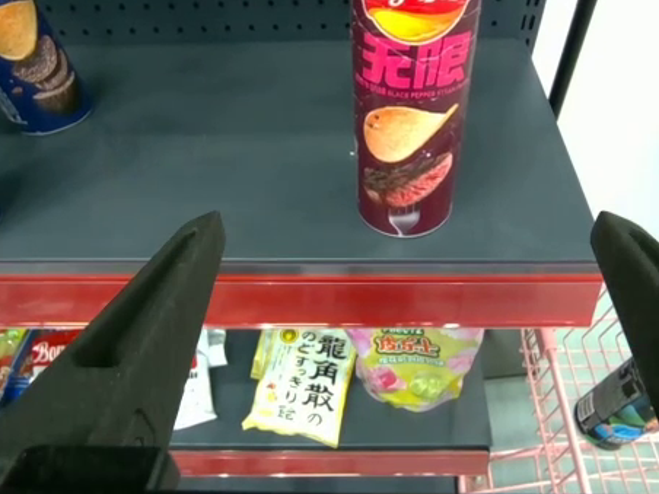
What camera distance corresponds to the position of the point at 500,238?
30.4cm

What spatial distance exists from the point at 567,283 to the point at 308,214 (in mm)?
175

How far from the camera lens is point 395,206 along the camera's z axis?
28.6 cm

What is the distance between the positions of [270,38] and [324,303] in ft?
1.086

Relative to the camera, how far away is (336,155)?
375 mm

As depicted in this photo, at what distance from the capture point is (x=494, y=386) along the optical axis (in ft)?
3.883

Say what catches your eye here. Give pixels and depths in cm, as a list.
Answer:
- maroon can (408, 114): 23.4 cm

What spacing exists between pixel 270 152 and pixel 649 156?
75.79 inches

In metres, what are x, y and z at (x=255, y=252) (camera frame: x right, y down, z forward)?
(-0.046, 0.004, 0.314)

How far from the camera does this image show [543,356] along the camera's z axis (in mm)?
489

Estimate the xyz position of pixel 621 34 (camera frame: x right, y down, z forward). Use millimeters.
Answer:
(1396, -1017, 2185)

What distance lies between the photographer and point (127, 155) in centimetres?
39.9

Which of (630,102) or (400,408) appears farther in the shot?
(630,102)

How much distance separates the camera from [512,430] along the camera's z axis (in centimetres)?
112.4

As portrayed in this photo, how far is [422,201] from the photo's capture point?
0.283m

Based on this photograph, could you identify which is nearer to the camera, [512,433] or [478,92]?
[478,92]

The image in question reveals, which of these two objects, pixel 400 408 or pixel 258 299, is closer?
pixel 258 299

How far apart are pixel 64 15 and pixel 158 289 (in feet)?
1.743
